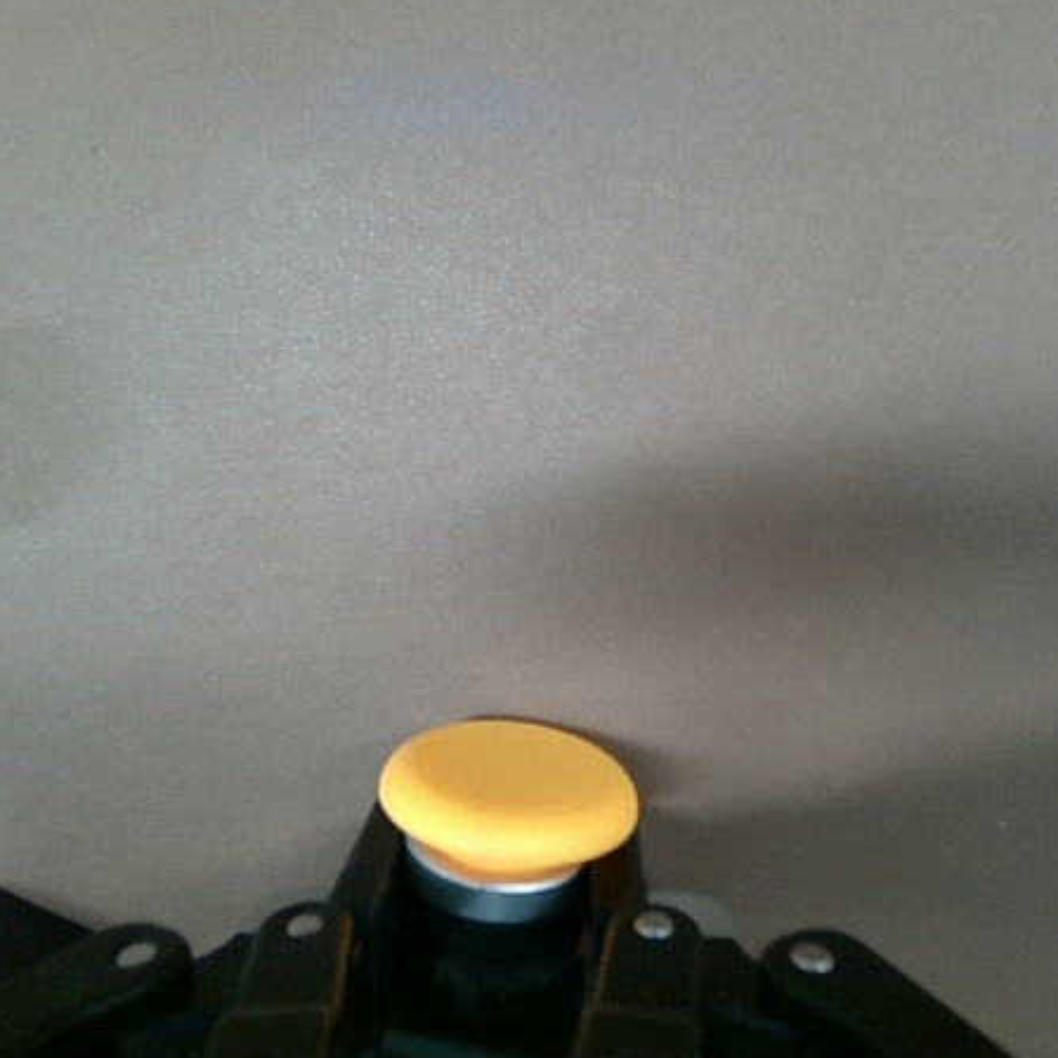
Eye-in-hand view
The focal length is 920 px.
Please work out how wide the yellow button at 518,801 is. Tell me briefly.
roughly 3.8 cm
